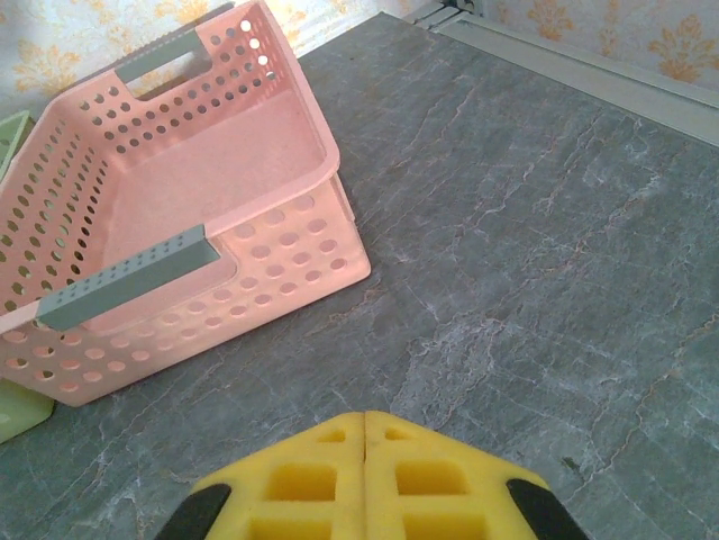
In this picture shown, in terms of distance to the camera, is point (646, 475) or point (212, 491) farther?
point (646, 475)

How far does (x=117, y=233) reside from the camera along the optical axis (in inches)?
14.14

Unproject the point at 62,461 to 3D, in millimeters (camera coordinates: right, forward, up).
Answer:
(-164, 236, -106)

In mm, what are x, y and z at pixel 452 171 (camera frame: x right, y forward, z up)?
(57, 285, 61)

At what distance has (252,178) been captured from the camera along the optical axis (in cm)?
34.8

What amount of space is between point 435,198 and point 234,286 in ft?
0.437

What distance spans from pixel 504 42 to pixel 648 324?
32.5 centimetres

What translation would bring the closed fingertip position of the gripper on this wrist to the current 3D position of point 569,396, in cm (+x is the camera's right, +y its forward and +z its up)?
(8.3, 8.4, -1.8)

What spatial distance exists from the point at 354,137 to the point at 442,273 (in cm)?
16.0

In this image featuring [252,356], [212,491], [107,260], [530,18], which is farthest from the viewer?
[530,18]

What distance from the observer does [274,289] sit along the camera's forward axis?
0.228 meters

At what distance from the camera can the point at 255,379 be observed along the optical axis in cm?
23.0

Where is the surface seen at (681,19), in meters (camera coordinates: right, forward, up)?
(0.231, 0.317, 0.179)

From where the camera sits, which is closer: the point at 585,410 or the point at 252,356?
the point at 585,410

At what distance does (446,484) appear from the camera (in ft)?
0.237

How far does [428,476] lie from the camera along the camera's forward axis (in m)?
0.072

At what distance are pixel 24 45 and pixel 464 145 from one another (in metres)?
0.390

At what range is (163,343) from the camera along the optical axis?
0.233 metres

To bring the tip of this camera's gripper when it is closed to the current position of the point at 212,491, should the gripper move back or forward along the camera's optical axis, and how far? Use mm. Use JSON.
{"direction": "back", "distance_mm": 31}

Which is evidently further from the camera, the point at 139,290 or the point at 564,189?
the point at 564,189

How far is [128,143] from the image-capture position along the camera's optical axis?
1.372 ft

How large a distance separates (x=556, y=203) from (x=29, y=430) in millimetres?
332

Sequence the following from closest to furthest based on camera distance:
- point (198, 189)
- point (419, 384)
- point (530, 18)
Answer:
point (419, 384)
point (198, 189)
point (530, 18)

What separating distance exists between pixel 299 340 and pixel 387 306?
0.167 ft

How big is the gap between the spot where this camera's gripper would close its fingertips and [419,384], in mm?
112

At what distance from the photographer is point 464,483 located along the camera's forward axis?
66 mm

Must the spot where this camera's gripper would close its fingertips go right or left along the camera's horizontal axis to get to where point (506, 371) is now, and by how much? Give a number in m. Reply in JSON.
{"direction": "right", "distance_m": 0.062}
